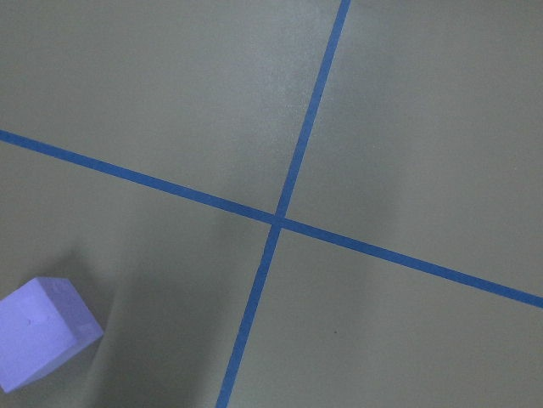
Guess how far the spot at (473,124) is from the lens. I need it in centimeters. Approximately 40.9 cm
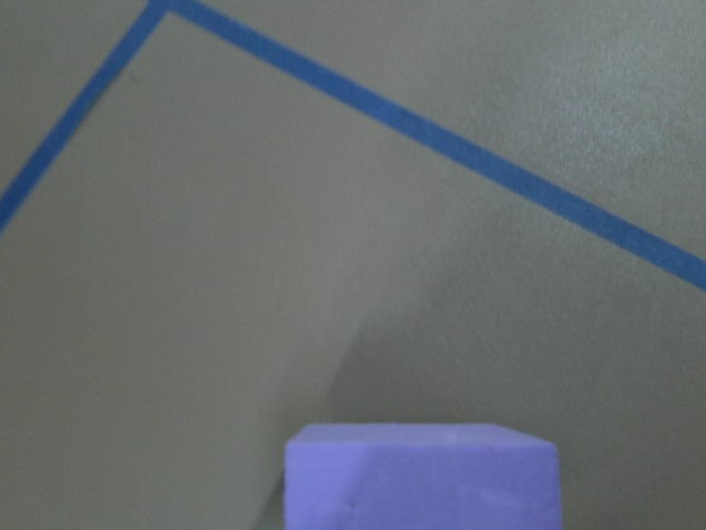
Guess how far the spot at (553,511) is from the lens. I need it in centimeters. Approximately 12.4 cm
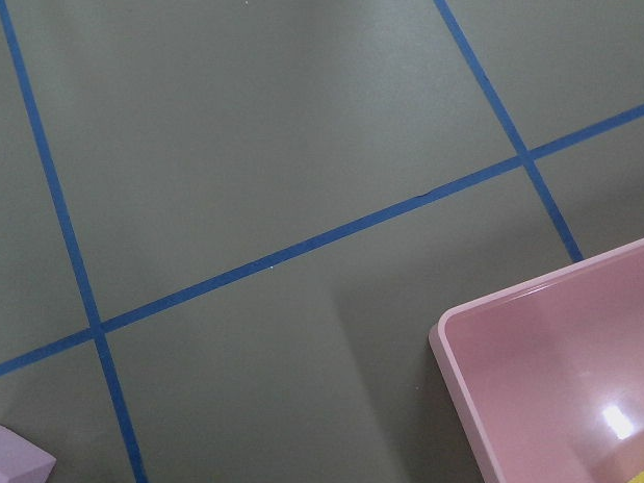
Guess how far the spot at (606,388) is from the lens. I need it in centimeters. Approximately 38.4 cm
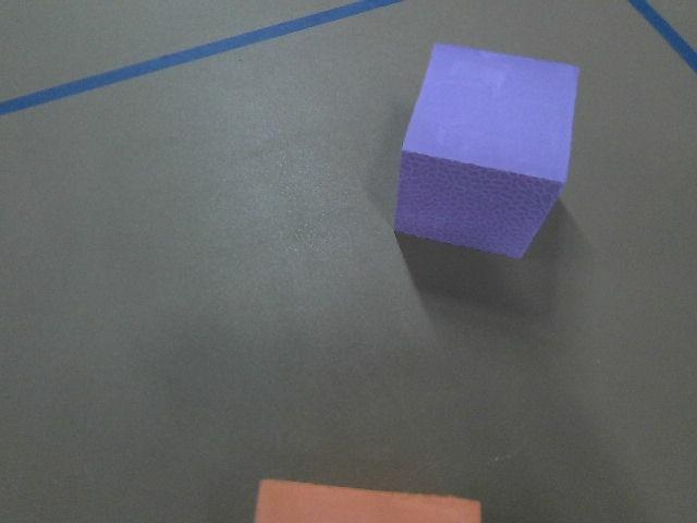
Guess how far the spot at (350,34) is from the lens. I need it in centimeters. Approximately 30.1 cm
